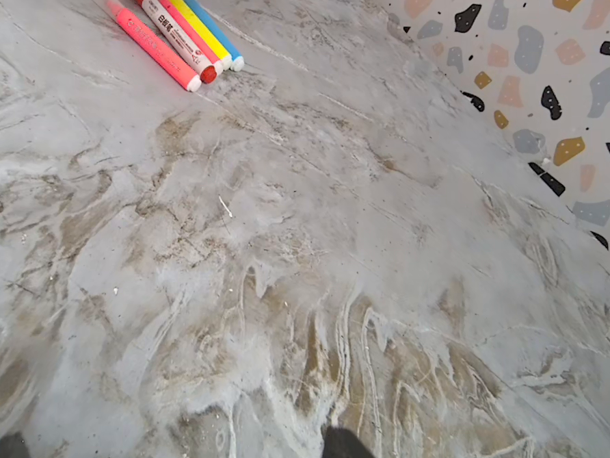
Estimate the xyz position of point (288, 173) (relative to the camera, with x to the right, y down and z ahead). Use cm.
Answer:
(-1.7, -4.4, 39.8)

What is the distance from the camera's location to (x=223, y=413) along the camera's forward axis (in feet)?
0.821

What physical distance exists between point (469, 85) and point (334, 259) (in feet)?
1.731

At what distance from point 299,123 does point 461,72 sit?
1.433ft

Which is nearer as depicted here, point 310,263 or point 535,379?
point 310,263

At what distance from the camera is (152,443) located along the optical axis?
21.9cm

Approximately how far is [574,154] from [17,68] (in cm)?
69.4

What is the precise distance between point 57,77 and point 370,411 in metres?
0.304

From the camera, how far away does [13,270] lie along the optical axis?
0.217 m

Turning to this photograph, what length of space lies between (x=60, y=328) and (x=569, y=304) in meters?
0.475

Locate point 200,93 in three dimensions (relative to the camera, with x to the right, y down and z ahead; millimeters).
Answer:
(-93, -112, 394)

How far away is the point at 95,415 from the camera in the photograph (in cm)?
20.9

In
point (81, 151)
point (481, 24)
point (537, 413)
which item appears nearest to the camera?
point (81, 151)

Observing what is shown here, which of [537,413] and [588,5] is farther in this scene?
[588,5]

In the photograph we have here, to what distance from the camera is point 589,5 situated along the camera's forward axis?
2.254 ft

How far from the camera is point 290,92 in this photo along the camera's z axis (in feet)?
1.572

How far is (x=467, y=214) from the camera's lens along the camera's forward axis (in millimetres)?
522

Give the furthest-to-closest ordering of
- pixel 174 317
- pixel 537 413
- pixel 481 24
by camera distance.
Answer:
pixel 481 24
pixel 537 413
pixel 174 317

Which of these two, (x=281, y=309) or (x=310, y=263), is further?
(x=310, y=263)

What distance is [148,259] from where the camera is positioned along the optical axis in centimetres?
27.2

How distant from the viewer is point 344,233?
1.297 ft

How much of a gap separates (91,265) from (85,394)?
68mm

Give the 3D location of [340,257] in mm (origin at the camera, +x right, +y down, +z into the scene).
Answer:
(22, 20, 374)
